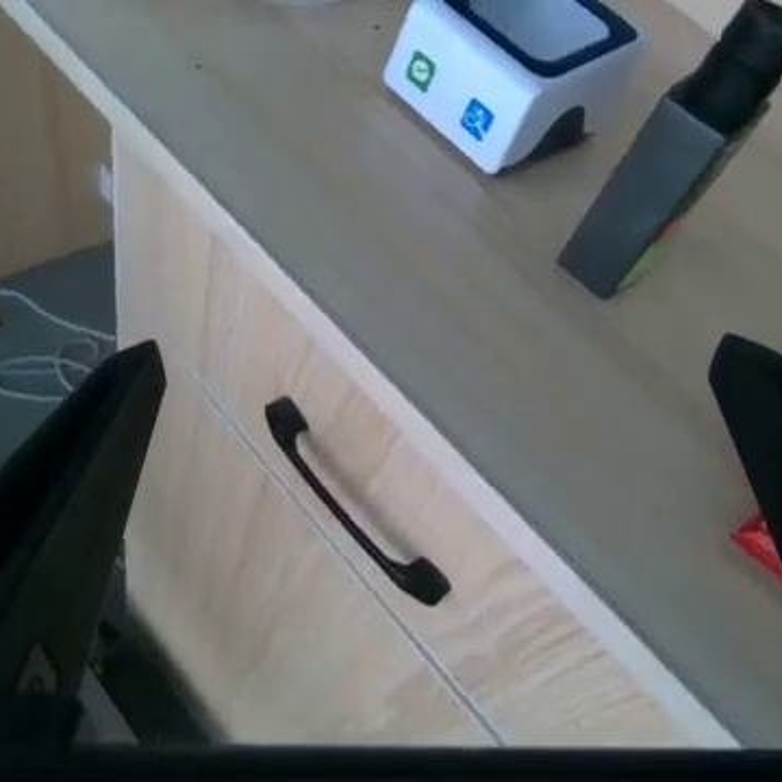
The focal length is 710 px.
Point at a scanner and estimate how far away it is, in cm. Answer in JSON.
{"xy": [513, 64], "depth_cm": 36.2}
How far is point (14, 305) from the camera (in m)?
1.405
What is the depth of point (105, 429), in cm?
9.6
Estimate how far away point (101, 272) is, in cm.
146.4
